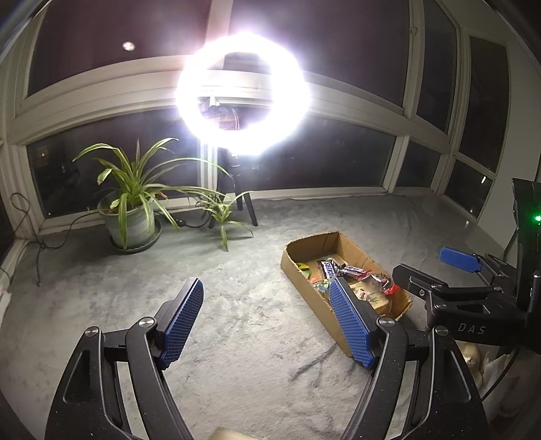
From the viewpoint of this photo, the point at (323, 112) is 23.6 in away.
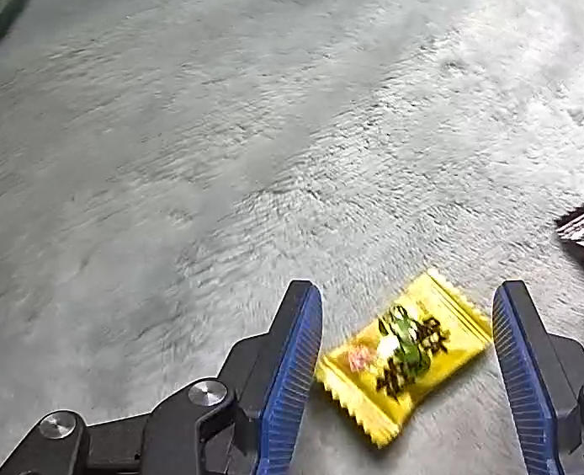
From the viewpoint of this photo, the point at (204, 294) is 5.8 in away.
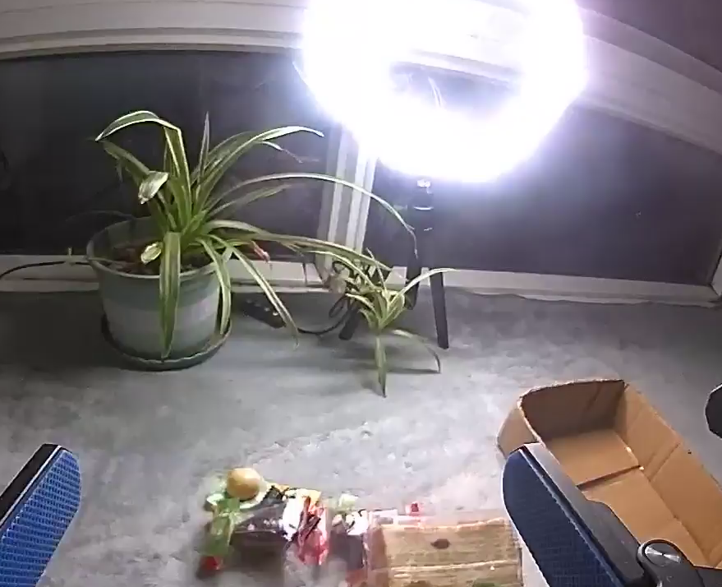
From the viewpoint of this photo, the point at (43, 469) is 3.2 in away.
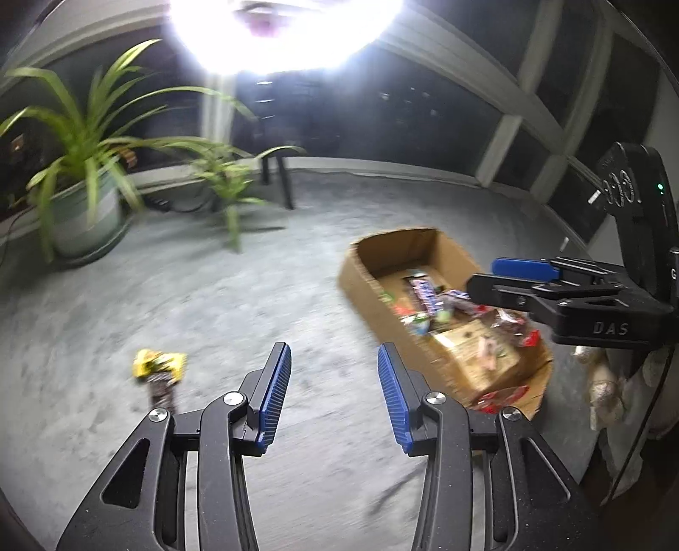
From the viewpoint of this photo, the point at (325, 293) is 12.1 in away.
